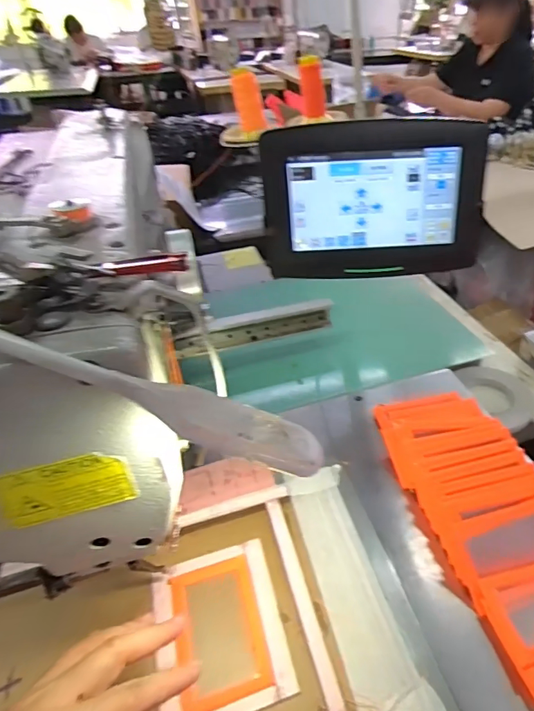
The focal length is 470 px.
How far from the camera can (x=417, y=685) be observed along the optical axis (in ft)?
1.030

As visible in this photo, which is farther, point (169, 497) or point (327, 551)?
point (327, 551)

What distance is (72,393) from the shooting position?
0.789 feet

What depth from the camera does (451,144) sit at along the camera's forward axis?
402mm

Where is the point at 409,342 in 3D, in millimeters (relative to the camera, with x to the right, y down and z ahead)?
(271, -25, 856)

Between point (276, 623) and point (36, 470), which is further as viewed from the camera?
point (276, 623)

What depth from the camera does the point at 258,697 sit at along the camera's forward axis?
12.81 inches

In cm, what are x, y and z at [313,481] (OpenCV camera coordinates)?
(4.9, 12.5, 46.5)

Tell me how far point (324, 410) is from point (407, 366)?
0.184m

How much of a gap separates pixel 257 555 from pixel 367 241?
1.001 feet

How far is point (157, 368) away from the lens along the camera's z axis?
31.0cm

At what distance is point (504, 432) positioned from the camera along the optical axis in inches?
17.13

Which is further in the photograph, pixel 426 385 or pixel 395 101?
pixel 395 101

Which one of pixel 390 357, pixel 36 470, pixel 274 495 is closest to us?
pixel 36 470

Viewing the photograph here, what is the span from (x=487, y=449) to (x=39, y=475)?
368 mm

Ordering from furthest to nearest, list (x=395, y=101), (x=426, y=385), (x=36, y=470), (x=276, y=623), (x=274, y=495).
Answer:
1. (x=395, y=101)
2. (x=426, y=385)
3. (x=274, y=495)
4. (x=276, y=623)
5. (x=36, y=470)

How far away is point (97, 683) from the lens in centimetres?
26.8

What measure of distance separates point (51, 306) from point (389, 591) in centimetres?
31.9

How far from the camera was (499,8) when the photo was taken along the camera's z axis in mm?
1556

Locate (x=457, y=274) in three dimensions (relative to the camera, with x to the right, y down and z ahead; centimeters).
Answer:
(52.3, -22.0, 122.6)

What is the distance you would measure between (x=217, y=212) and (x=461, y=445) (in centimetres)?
127.1

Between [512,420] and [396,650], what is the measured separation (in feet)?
1.347

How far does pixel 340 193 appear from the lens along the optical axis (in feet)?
1.405
